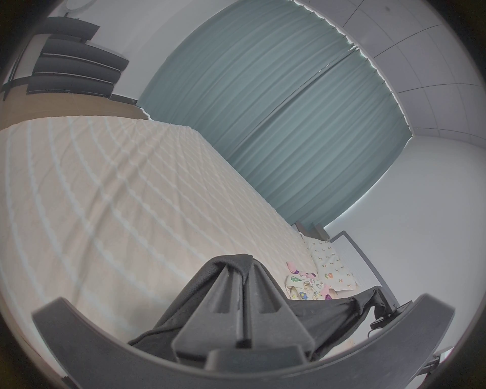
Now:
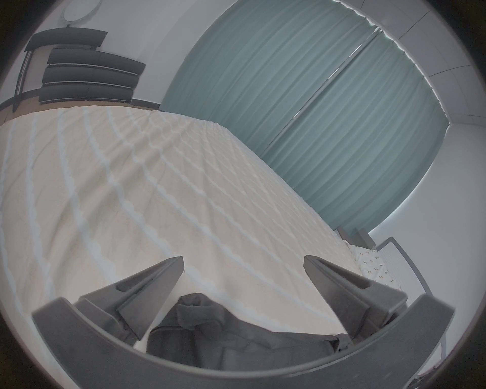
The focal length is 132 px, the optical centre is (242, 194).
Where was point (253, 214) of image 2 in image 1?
[210, 202]
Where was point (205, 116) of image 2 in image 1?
[180, 116]
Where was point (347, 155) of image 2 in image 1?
[304, 159]
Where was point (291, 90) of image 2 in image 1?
[259, 99]
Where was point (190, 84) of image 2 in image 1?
[168, 85]
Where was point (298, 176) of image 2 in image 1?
[261, 176]
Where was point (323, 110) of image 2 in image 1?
[286, 120]
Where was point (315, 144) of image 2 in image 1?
[276, 149]
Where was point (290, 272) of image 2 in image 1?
[234, 242]
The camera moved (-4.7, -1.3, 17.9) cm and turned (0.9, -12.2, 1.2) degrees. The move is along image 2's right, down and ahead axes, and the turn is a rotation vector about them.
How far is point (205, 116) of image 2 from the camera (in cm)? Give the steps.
Match in image 1: (180, 116)
Lens distortion: too large to triangulate
Depth ≈ 143.6 cm
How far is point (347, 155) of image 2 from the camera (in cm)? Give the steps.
Match in image 1: (304, 159)
Lens distortion: too large to triangulate
Depth ≈ 109.6 cm
